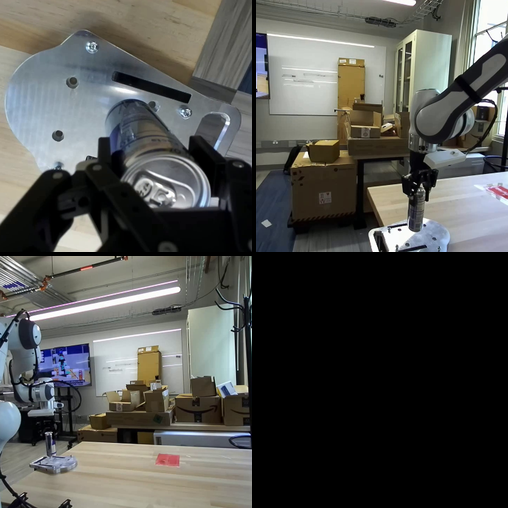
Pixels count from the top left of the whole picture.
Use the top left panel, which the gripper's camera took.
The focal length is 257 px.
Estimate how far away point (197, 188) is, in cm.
13.3
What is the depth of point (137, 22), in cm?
28.7
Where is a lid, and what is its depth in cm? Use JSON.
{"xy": [183, 178], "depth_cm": 13.1}
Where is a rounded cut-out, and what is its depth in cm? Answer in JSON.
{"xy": [208, 128], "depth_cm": 32.4}
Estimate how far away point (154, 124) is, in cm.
17.4
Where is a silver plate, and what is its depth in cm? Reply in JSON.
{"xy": [41, 101], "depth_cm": 30.3}
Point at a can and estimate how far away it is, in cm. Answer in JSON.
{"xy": [141, 131], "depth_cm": 15.9}
